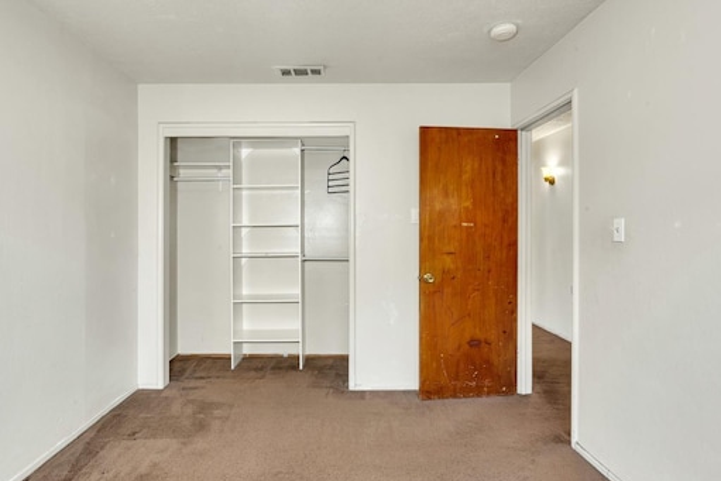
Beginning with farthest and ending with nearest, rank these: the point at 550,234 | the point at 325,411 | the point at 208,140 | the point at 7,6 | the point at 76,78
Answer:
the point at 550,234, the point at 208,140, the point at 325,411, the point at 76,78, the point at 7,6

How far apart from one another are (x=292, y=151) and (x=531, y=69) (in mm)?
2111

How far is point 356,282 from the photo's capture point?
3.28 meters

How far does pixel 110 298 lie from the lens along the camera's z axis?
9.01ft

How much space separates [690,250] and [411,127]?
203cm

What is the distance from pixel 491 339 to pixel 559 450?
89 centimetres

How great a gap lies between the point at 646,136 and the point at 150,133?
3192mm

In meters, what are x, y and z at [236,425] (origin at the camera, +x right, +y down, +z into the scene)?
(-0.80, 1.19, 2.60)

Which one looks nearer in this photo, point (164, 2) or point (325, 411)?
point (164, 2)

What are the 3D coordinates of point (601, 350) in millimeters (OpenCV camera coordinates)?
(1243, 574, 2266)

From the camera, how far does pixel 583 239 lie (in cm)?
241

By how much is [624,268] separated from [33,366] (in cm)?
298

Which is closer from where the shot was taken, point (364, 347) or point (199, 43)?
point (199, 43)

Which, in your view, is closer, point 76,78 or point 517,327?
point 76,78

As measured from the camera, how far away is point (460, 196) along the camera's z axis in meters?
3.15

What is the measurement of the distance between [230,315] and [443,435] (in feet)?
7.42

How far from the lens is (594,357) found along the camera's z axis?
2.32 meters

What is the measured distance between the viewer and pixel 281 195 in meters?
4.05

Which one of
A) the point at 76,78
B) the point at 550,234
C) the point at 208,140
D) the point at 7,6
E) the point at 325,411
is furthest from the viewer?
the point at 550,234

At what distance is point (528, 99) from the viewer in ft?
10.00

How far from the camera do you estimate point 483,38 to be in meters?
2.58

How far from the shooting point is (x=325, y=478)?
206cm

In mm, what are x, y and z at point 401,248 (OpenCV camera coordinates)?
(311, 69, 3308)
